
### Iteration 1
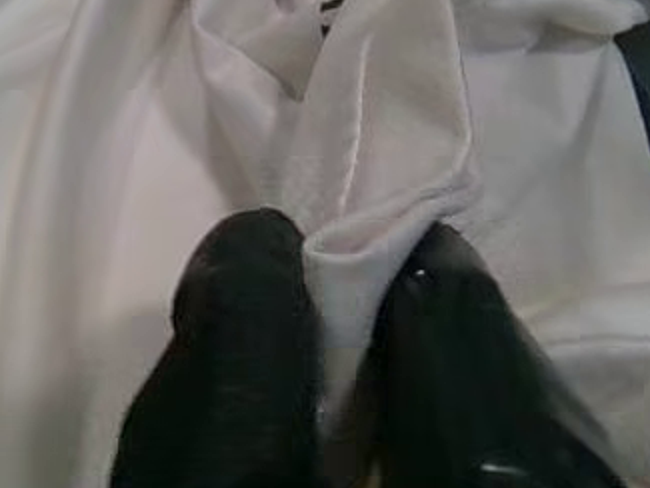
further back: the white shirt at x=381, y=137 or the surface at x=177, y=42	the surface at x=177, y=42

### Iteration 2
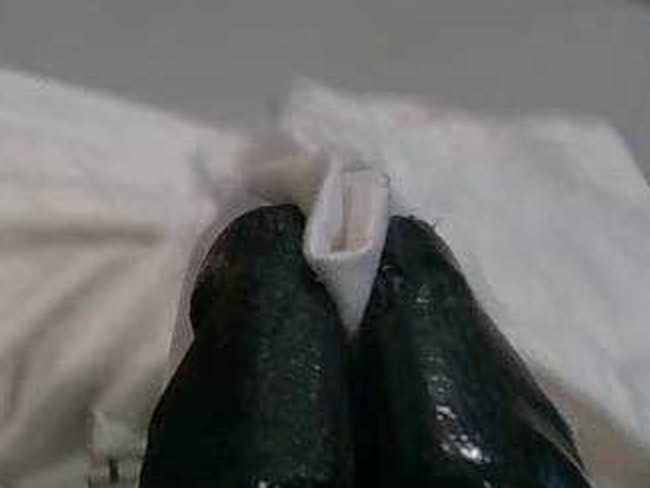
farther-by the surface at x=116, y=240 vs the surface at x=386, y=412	22 cm
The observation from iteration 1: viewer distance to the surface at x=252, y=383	6 cm
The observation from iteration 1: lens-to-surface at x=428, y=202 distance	9 cm

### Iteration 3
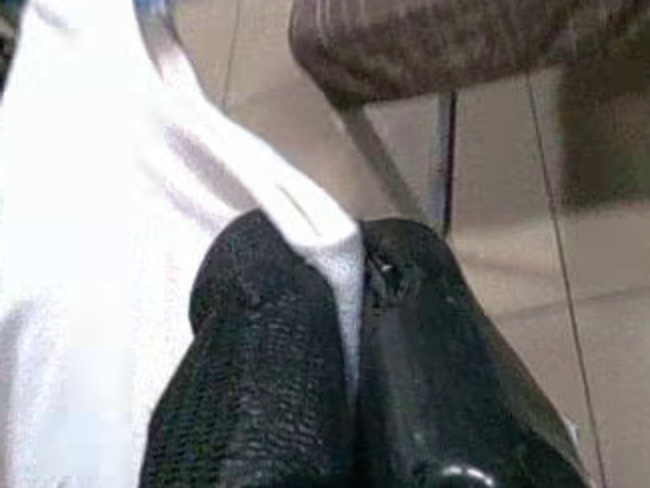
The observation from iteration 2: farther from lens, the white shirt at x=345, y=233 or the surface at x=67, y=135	the surface at x=67, y=135
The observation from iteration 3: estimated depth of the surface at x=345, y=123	91 cm
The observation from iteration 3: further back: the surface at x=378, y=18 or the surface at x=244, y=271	the surface at x=378, y=18
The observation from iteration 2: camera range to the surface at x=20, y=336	24 cm
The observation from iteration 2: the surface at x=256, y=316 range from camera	7 cm
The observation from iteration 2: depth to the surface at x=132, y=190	31 cm
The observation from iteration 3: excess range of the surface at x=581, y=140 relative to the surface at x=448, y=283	101 cm
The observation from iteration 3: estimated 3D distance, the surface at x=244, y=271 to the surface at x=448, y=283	2 cm
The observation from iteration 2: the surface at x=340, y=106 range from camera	40 cm
